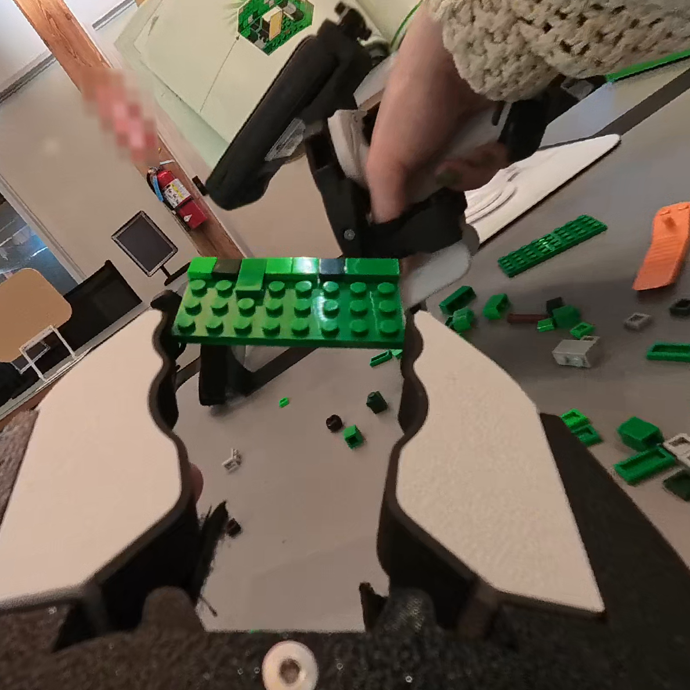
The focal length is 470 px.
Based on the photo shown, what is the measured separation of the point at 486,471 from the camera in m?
0.082

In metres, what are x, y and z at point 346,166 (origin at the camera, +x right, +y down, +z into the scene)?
(-0.002, -0.095, 0.251)

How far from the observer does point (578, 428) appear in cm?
19.8

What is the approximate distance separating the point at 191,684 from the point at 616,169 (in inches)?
17.96

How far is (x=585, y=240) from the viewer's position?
33.3 cm

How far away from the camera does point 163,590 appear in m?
0.057

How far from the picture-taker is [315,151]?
255 millimetres

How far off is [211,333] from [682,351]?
0.623 ft

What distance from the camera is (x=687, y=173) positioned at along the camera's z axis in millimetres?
336

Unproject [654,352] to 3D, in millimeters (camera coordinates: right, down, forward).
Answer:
(124, 3, 212)

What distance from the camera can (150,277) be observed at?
342.7 cm

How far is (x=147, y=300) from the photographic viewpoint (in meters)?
3.485

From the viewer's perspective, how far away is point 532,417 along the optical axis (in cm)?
9.5

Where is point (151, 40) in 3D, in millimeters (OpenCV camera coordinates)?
(-178, -274, 403)

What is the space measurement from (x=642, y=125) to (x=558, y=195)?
0.105 meters
